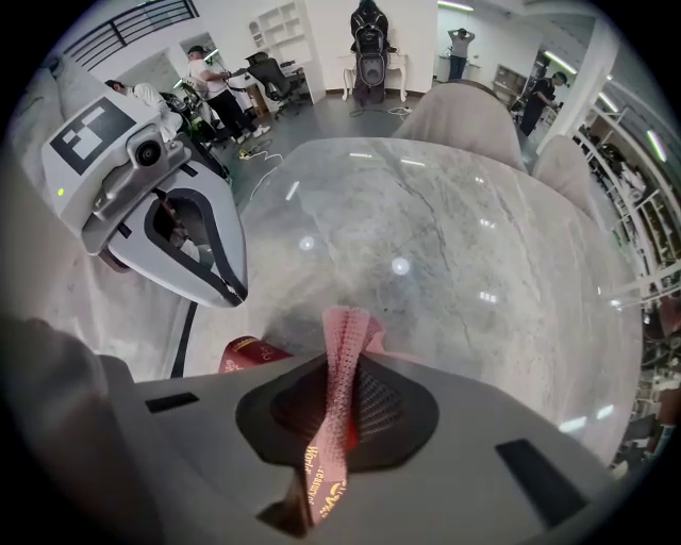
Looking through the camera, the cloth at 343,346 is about 9.1cm away.
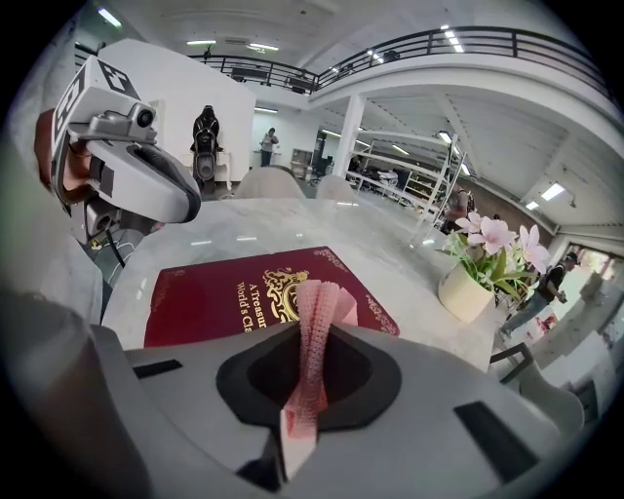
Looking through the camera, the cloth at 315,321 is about 8.7cm away.
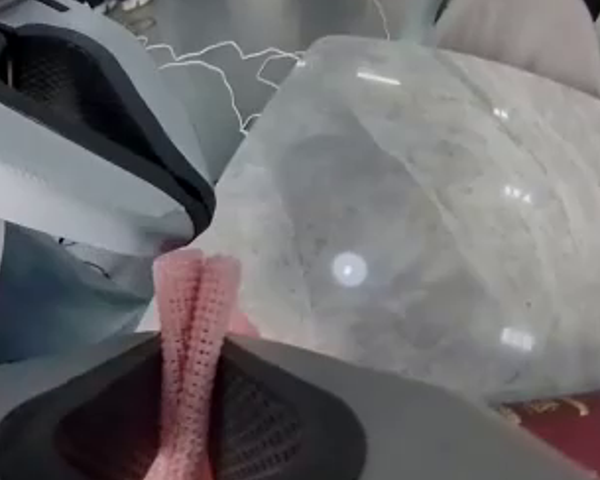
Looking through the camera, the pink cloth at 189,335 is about 8.9cm away.
